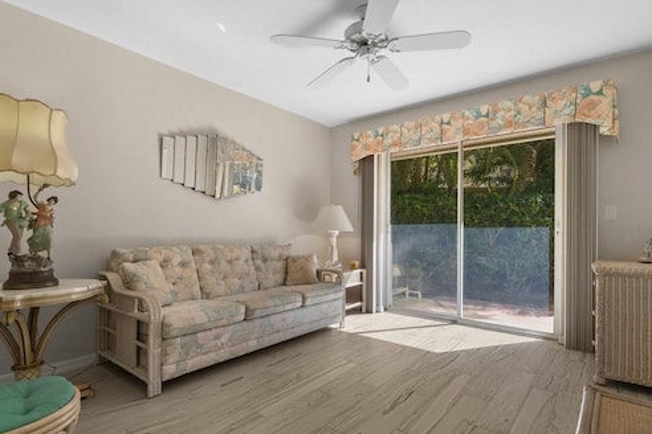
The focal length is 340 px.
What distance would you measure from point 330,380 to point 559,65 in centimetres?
330

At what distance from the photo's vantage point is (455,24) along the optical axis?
2490mm

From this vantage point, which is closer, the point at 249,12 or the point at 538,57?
the point at 249,12

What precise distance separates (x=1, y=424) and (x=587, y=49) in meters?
4.18

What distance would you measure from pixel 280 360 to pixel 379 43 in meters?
2.46

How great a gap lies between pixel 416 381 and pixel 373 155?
2.91m

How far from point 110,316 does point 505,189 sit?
150 inches

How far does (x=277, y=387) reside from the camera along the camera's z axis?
7.33ft

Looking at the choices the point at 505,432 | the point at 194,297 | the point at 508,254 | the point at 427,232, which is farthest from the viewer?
the point at 427,232

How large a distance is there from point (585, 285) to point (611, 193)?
82 centimetres

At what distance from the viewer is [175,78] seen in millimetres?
3228

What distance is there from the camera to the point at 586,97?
116 inches

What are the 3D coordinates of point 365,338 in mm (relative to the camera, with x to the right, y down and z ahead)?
(386, 1192, 3273)

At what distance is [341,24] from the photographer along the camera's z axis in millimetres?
2513

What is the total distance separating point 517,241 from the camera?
3.48 metres

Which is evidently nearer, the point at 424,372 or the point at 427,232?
the point at 424,372

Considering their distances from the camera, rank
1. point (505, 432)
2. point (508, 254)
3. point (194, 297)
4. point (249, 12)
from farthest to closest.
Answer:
point (508, 254), point (194, 297), point (249, 12), point (505, 432)

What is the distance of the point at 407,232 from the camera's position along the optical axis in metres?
4.36

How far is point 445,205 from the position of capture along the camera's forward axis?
402cm

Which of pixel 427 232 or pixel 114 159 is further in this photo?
pixel 427 232

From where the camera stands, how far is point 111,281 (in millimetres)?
2425

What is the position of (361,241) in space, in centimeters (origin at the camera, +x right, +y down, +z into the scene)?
(47, 33, 452)

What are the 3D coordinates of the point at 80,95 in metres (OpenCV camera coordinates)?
(-1.85, -0.91, 2.66)
